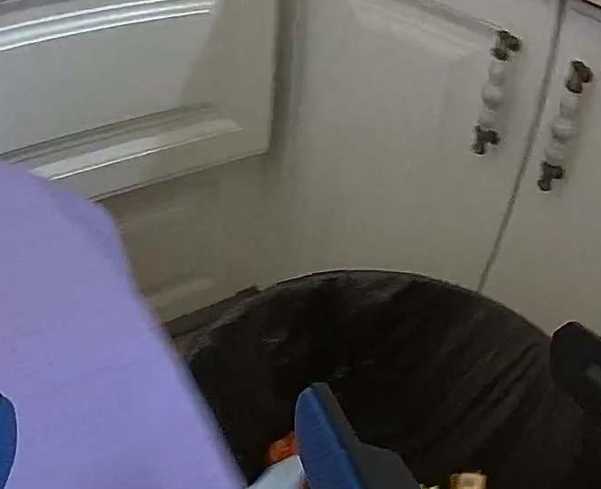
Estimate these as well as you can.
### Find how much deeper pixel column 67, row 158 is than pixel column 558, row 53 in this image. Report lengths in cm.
15

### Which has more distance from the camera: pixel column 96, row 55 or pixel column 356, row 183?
pixel column 356, row 183

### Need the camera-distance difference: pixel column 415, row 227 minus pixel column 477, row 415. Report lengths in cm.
28

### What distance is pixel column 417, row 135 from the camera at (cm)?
58

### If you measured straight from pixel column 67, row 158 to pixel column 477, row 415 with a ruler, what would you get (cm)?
49

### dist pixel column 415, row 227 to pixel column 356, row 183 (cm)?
10

